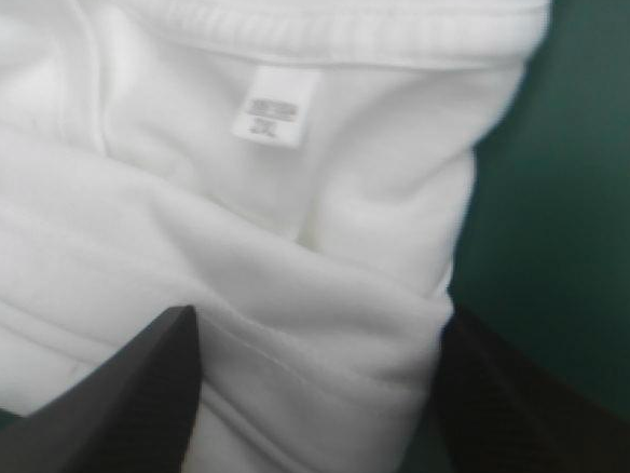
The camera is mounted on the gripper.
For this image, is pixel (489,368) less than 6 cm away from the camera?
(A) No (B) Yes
A
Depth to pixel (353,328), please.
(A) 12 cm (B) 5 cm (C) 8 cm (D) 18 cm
A
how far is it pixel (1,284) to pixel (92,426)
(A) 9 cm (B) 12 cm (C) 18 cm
A
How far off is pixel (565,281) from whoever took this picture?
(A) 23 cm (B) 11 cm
B
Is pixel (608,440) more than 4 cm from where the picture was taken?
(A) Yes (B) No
A
